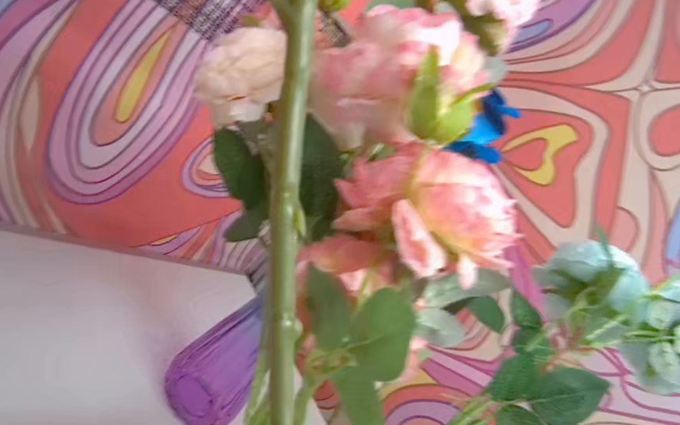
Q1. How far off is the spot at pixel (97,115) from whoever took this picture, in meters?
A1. Looks like 0.650 meters.

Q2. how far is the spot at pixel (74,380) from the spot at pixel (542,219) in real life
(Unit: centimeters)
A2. That's roughly 68.7 centimeters.

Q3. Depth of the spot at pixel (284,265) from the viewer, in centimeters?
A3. That's 8.8 centimeters.

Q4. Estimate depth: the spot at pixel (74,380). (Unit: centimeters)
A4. Maybe 55.5 centimeters.

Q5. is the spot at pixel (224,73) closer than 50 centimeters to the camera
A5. yes

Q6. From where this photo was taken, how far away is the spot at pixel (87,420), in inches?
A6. About 21.0 inches.

